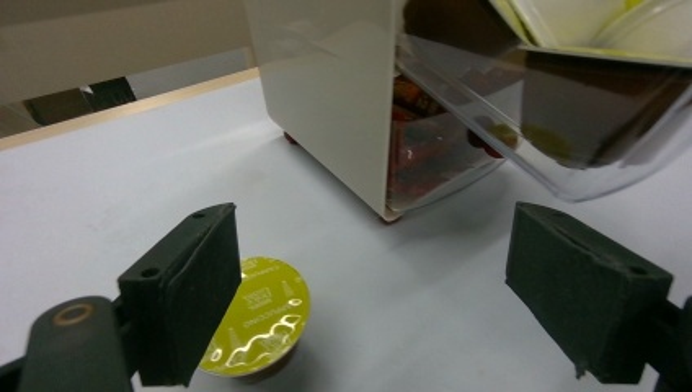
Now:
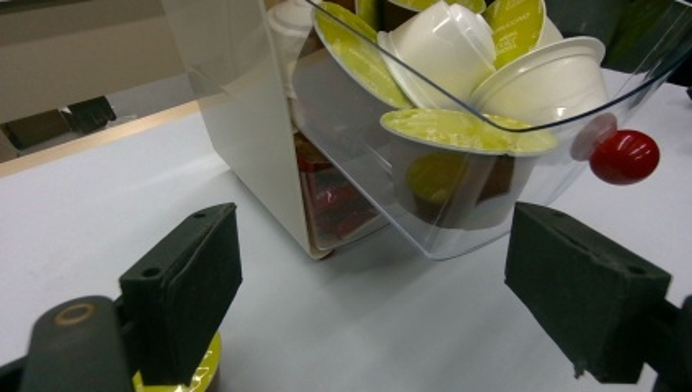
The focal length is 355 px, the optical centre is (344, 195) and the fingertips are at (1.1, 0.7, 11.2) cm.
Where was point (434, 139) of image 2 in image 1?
[610, 54]
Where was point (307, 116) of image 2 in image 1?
[415, 57]
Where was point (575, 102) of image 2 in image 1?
out of view
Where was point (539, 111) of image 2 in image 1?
[683, 49]
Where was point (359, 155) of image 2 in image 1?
[466, 103]
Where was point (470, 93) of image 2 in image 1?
[596, 35]
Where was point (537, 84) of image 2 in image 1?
[680, 22]
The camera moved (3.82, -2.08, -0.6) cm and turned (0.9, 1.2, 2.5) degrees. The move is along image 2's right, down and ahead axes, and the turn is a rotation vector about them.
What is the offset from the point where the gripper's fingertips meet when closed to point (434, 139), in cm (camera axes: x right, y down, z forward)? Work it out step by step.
Match in image 1: (610, 54)
Lens distortion: small
Without the rotation = (610, 54) rotated by (-0.9, -1.2, -2.5) degrees = (591, 51)
Disparity in x = 591 - 434 = 157 px
Pixels from centre = 591 - 344 = 247 px
Depth = (focal length * move right - pixels from centre * move ahead) / disparity = (355 * 3.82 - 247 * (-0.6)) / 157 = (1356.1 - (-148.2)) / 157 = 1504.3 / 157 = 9.6 cm
Right of the camera = (x - centre x) * depth / focal length = (434 - 344) * 9.6 / 355 = 2.4 cm
Down from the camera = (y - centre y) * depth / focal length = (139 - 195) * 9.6 / 355 = -1.5 cm
Offset = (right, down, depth) - fingertips = (2.4, -1.5, 9.6) - (1.1, 0.7, 11.2) = (1.3, -2.2, -1.6) cm
Would closing now pinch that exact spot? no
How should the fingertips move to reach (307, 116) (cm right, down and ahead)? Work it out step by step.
Match in image 1: (415, 57)
Lens distortion: small
Without the rotation = (415, 57) rotated by (-0.9, -1.2, -2.5) degrees = (401, 61)
Disparity in x = 401 - 307 = 94 px
Pixels from centre = 401 - 344 = 57 px
Depth = (focal length * move right - pixels from centre * move ahead) / disparity = (355 * 3.82 - 57 * (-0.6)) / 94 = (1356.1 - (-34.2)) / 94 = 1390.3 / 94 = 14.8 cm
Right of the camera = (x - centre x) * depth / focal length = (307 - 344) * 14.8 / 355 = -1.5 cm
Down from the camera = (y - centre y) * depth / focal length = (116 - 195) * 14.8 / 355 = -3.3 cm
Offset = (right, down, depth) - fingertips = (-1.5, -3.3, 14.8) - (1.1, 0.7, 11.2) = (-2.6, -4.0, 3.6) cm
Would closing now pinch that exact spot? no
